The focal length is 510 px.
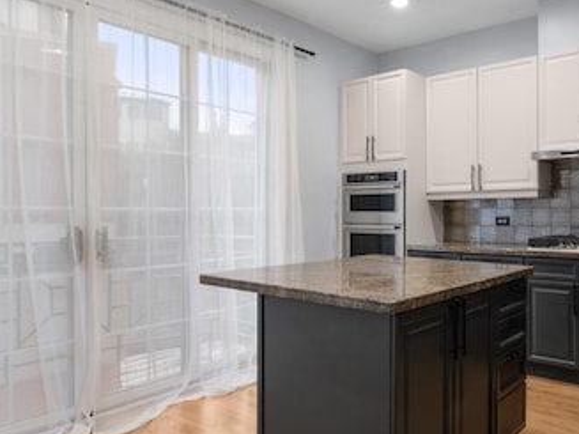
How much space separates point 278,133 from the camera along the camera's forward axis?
13.0 ft

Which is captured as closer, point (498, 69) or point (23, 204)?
point (23, 204)

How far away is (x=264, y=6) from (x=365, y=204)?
1776mm

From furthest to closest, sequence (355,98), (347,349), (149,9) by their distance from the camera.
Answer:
(355,98) → (149,9) → (347,349)

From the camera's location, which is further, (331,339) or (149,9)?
(149,9)

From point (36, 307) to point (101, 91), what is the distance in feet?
3.93

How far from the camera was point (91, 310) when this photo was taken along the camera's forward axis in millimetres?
2936

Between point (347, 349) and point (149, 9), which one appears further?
point (149, 9)

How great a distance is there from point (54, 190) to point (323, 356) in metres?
1.80

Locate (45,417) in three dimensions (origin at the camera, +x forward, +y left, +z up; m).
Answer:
(2.79, 1.21, -1.02)

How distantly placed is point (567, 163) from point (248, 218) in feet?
8.34

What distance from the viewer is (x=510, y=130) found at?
383 centimetres

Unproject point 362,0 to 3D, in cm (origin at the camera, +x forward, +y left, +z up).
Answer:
(389, -57, 164)

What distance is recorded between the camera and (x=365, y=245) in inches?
174

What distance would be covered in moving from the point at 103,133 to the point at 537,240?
304cm

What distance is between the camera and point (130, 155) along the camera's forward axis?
3.14 meters

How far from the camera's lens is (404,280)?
1892 millimetres

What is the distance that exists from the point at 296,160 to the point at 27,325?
212 cm

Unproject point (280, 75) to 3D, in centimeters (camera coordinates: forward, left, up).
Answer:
(399, 4, 108)

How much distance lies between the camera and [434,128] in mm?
4344

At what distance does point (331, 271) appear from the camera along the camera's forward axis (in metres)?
2.19

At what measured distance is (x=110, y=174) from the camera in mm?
3061

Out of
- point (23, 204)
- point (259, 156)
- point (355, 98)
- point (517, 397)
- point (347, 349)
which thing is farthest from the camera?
point (355, 98)
